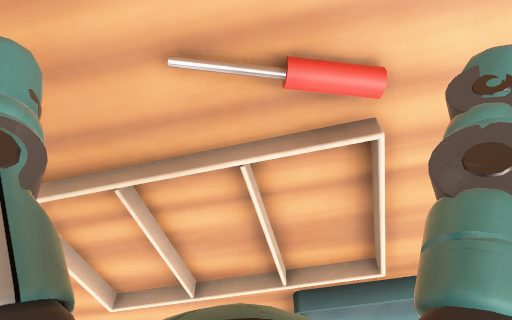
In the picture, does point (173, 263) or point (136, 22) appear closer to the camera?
point (136, 22)

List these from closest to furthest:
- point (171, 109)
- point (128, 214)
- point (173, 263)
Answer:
point (171, 109) < point (128, 214) < point (173, 263)

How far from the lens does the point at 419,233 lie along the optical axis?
331 millimetres

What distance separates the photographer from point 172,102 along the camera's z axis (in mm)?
237

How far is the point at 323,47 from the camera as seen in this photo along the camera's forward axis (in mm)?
213

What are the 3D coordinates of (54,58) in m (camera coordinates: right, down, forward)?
(-0.125, -0.063, 0.217)

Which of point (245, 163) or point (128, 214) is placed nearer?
point (245, 163)

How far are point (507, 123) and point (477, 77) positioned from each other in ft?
0.067

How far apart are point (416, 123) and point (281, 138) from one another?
97mm

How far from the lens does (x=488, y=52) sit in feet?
0.307

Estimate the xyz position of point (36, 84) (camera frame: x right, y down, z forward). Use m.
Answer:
(-0.058, -0.020, 0.093)

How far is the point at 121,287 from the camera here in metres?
0.392

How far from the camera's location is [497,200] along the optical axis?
0.064 metres

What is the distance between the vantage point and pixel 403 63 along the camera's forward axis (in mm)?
220

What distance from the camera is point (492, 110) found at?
79 millimetres

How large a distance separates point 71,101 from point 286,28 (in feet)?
0.496

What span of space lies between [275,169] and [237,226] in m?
0.078

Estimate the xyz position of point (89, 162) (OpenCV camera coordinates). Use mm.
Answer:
(-130, 2, 272)

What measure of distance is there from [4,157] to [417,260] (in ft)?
1.241

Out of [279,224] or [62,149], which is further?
[279,224]

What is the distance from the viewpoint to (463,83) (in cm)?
9.1

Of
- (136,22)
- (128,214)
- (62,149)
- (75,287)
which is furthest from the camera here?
(75,287)

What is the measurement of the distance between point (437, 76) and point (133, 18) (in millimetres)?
192
